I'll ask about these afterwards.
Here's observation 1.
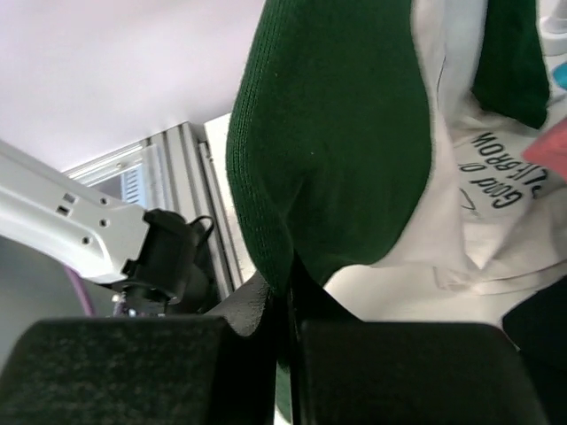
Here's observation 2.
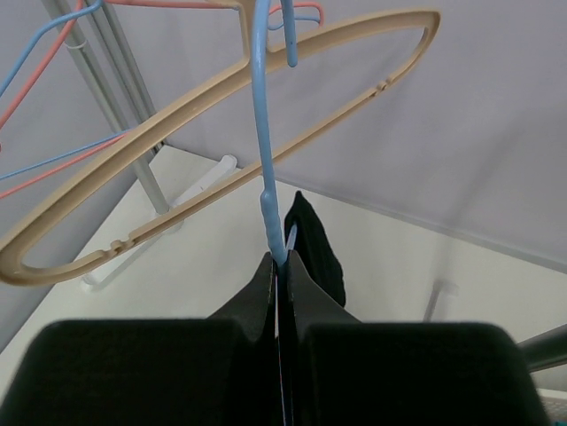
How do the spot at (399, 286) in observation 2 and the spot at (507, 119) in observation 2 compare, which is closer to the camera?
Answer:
spot at (507, 119) in observation 2
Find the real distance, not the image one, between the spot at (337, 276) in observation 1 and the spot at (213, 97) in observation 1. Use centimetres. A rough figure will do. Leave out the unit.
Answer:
36
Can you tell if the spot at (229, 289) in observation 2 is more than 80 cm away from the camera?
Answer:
no
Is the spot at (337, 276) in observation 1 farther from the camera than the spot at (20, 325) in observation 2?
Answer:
no
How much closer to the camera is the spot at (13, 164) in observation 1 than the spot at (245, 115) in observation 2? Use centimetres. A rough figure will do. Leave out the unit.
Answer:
42
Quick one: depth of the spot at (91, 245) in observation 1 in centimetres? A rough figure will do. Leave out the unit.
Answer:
25
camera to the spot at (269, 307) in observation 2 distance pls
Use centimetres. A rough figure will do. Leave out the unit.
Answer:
9
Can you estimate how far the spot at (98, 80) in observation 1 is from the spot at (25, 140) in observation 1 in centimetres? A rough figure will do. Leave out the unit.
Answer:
15
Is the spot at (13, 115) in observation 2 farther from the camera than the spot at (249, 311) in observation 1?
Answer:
yes
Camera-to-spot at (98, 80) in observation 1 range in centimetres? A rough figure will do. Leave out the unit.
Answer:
48
